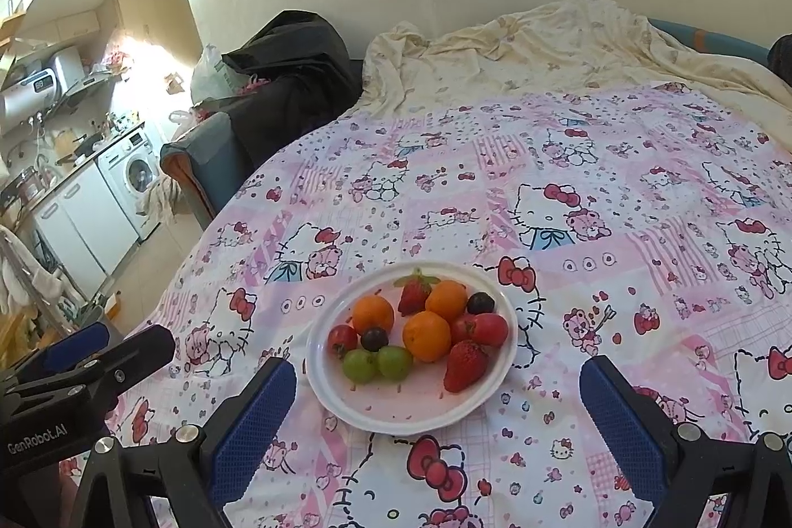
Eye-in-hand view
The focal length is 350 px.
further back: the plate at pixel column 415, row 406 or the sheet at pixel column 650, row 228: sheet
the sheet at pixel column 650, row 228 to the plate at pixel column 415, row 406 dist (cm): 31.7
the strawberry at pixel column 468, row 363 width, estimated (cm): 3.3
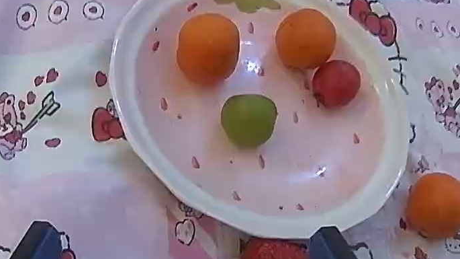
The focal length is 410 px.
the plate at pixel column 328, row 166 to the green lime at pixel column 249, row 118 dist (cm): 6.6
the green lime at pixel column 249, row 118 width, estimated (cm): 3.1
